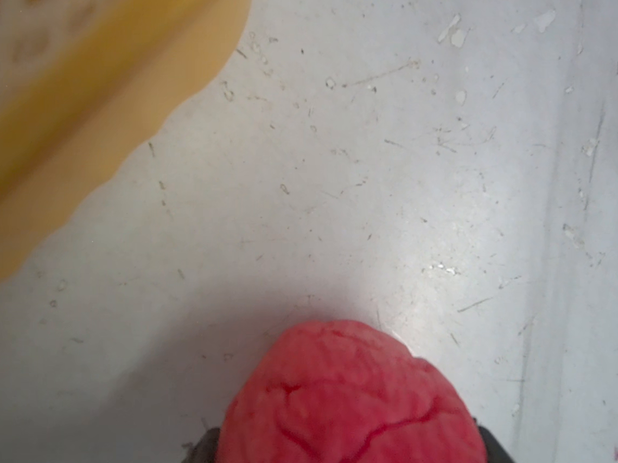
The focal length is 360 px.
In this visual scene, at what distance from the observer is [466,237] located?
124 mm

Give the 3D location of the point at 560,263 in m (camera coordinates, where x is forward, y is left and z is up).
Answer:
(0.129, -0.096, -0.012)

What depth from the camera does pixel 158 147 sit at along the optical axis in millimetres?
111

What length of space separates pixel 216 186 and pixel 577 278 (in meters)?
0.135

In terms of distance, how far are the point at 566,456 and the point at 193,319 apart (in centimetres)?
15.0

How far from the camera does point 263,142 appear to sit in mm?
115

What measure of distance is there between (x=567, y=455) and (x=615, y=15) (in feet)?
0.529

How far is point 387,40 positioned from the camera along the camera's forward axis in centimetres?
11.9

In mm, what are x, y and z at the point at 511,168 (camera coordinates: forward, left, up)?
(125, -73, 21)

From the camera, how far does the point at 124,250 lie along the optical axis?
4.36 inches

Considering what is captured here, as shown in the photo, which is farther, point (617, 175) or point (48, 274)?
point (617, 175)

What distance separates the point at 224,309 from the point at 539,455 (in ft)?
0.425

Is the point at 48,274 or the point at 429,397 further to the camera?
the point at 48,274

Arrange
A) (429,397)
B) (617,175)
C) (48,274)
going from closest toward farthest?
(429,397) → (48,274) → (617,175)

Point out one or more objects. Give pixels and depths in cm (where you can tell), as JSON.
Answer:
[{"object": "tabletop", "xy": [458, 148], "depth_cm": 12.3}, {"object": "apple", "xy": [346, 373]}]

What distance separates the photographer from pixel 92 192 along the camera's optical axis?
0.109 meters

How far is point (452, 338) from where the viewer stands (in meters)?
0.124

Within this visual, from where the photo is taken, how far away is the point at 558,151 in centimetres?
12.8
